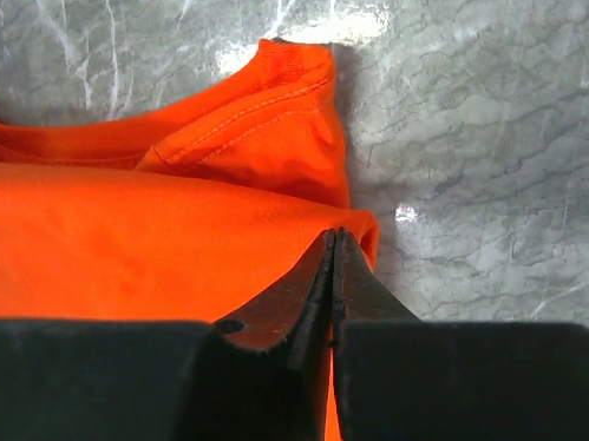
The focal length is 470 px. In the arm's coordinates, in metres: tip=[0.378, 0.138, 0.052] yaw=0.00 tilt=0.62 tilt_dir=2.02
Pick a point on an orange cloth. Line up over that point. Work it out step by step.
Orange cloth: at (167, 214)
Going straight down, the gripper lands at: (358, 215)
Offset right in the picture ≈ -0.070 m
Offset up in the picture ≈ -0.001 m
Picture right, in the arm's axes = (cos(yaw), sin(yaw)) = (cos(0.00), sin(0.00)) = (1.000, 0.000)
Picture up, in the arm's axes = (-sin(yaw), cos(yaw)) = (0.000, 1.000)
Move = offset right × picture right + offset up × picture up = -0.070 × (1.000, 0.000) + (-0.001) × (0.000, 1.000) = (-0.070, -0.001) m
New position = tip + move = (0.378, 0.138) + (-0.070, -0.001) = (0.308, 0.137) m
Length of the move = √((-0.070)² + (-0.001)²) = 0.070 m
Lined up already (within 0.02 m)? 0.070 ≥ 0.02, so no
